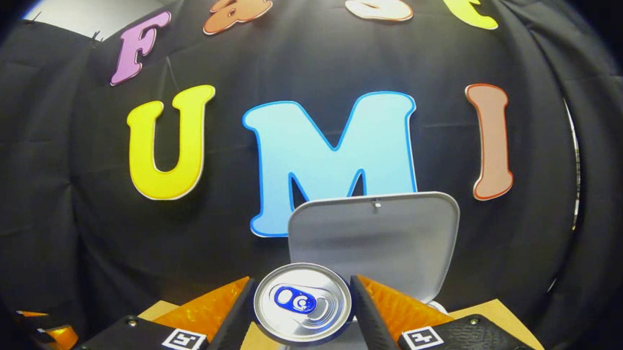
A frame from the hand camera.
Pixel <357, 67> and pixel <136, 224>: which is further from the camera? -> Pixel <136, 224> is deeper.
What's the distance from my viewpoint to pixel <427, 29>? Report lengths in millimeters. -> Looks like 399 millimeters.
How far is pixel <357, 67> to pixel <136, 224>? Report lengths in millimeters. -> Looks like 723 millimeters.
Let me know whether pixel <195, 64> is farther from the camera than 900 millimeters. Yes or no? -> no
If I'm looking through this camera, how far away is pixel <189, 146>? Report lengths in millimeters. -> Roughly 453 millimeters.
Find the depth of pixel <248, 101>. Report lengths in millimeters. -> The camera is 450 millimeters from pixel <248, 101>.
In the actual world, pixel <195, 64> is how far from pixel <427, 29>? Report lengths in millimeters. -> About 595 millimeters, straight-line.
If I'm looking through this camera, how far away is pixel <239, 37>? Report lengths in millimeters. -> Roughly 462 millimeters from the viewpoint.
